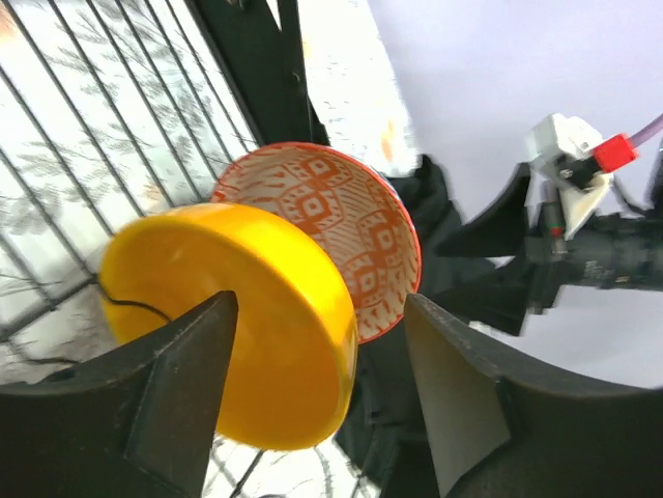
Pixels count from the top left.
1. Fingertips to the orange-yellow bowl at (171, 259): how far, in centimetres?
6.2
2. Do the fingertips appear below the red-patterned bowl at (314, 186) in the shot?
yes
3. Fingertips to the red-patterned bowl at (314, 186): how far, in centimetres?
10.5
